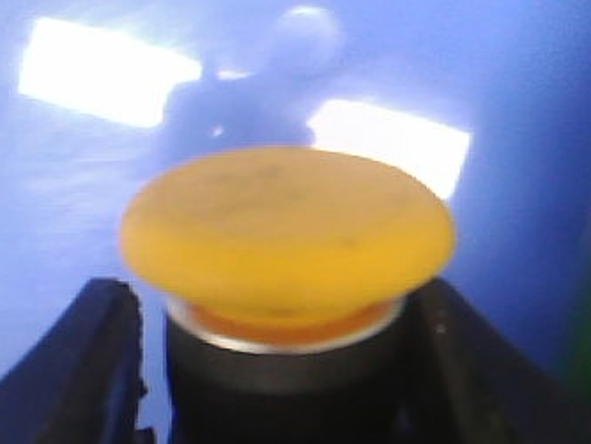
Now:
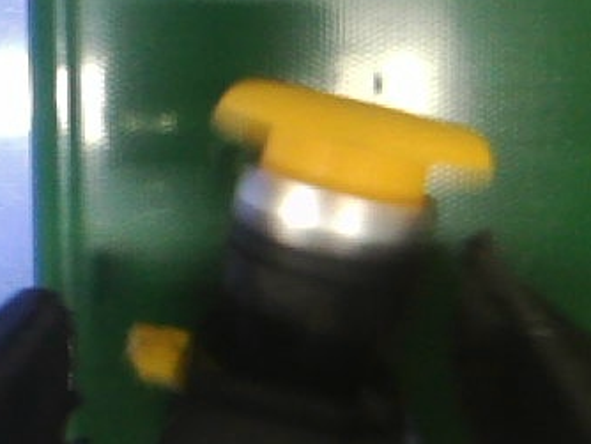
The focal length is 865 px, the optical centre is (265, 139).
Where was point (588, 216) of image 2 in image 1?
out of view
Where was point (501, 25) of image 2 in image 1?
out of view
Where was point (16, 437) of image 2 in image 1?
on the gripper
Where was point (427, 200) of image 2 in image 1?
out of view
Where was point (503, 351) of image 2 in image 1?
on the gripper
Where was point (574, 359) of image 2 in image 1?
on the gripper
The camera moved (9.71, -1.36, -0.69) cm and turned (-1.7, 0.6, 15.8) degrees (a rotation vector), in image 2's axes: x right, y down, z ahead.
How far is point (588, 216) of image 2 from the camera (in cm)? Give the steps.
In image 1: out of view, so can't triangulate
Estimated depth ≈ 14.3 cm
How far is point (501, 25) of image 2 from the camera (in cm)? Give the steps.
In image 1: out of view, so can't triangulate
Estimated depth ≈ 14.0 cm
